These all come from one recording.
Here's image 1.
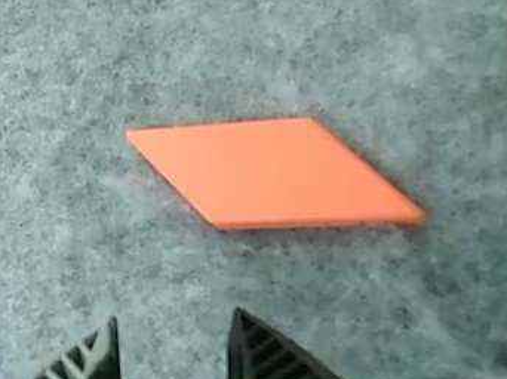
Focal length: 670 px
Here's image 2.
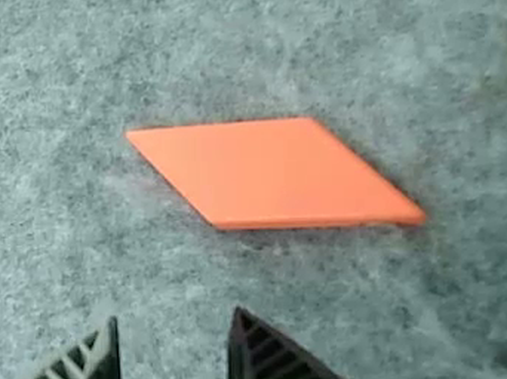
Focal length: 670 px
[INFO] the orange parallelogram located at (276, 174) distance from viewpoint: 0.151 meters
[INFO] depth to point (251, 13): 0.171 meters
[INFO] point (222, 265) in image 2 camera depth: 0.157 meters
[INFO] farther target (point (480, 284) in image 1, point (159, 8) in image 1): point (159, 8) in image 1
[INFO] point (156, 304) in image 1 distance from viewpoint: 0.157 meters
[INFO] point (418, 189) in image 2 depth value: 0.152 meters
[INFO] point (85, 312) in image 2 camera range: 0.161 meters
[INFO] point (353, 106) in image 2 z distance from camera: 0.159 meters
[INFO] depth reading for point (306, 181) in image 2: 0.149 meters
